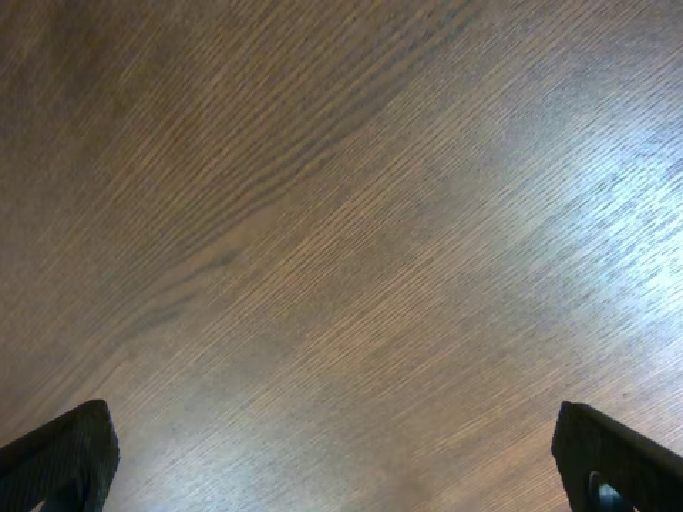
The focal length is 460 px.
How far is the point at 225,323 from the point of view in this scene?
270mm

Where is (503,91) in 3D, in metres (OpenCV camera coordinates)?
(0.075, -0.077, 0.214)

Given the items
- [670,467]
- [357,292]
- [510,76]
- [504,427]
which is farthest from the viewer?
[504,427]

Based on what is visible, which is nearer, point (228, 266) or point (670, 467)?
point (670, 467)

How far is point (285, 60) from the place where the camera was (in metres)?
0.212

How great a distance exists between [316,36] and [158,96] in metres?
0.081

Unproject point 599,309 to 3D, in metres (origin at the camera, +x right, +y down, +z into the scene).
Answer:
(0.146, 0.030, 0.260)

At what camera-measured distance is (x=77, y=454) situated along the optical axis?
0.081 metres

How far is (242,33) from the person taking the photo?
207 mm

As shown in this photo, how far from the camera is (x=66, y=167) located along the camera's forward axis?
23.5cm

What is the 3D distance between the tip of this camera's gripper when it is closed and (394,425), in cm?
22.0

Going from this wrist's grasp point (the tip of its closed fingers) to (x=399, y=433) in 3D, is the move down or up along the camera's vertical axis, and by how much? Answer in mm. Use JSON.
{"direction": "down", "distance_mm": 81}

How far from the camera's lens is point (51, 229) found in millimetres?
250

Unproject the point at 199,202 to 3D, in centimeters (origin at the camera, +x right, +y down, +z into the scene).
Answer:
(-7.4, -2.8, 24.1)

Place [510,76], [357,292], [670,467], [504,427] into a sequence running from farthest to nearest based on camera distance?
[504,427] > [357,292] > [510,76] > [670,467]

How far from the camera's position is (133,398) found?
0.296 m

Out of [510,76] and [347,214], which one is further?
[347,214]

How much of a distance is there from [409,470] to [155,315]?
19.6cm

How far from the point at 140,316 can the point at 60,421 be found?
0.667 ft

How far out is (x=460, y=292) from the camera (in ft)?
0.846

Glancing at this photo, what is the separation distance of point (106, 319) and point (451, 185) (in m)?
0.212

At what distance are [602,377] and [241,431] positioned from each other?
9.05 inches

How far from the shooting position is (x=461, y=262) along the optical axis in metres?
0.250

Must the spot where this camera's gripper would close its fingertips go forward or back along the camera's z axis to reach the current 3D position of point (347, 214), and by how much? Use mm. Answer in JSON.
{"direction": "forward", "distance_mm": 146}

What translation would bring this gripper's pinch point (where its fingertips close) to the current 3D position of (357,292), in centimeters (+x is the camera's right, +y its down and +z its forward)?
(1.0, -1.4, 16.4)

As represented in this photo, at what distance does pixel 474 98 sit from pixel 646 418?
23.2 centimetres

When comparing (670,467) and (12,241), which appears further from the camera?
(12,241)
